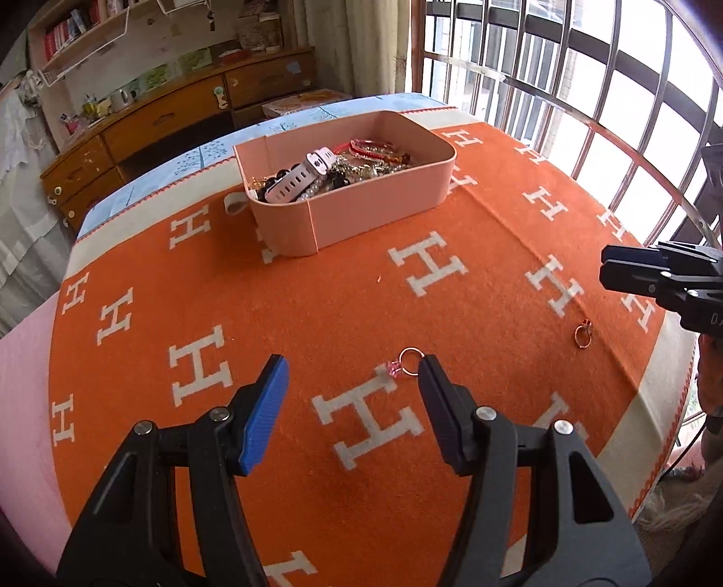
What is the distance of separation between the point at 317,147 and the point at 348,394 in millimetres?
243

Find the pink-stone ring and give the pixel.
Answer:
(404,363)

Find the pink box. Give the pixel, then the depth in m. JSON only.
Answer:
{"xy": [361, 211], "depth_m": 0.196}

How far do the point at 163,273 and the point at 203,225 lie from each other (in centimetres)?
6.1

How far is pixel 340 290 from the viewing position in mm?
185

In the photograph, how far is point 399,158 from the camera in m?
0.251

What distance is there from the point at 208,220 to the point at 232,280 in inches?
3.51

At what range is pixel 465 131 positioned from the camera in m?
0.335

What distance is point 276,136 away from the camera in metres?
0.240

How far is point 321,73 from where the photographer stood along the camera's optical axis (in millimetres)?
846

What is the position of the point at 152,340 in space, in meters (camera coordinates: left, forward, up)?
(0.150, 0.164, -0.042)

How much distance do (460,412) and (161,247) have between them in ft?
0.901

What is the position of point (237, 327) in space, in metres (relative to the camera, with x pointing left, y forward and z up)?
(0.077, 0.171, -0.028)

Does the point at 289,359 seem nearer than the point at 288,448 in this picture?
No

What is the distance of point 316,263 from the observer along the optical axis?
0.199 m

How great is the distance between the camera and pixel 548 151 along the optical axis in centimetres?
49.2

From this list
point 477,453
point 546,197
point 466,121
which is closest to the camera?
point 477,453

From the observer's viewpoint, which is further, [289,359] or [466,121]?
[466,121]

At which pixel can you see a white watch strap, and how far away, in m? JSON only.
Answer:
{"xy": [300, 179], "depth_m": 0.186}

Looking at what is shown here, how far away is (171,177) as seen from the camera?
30.7 cm
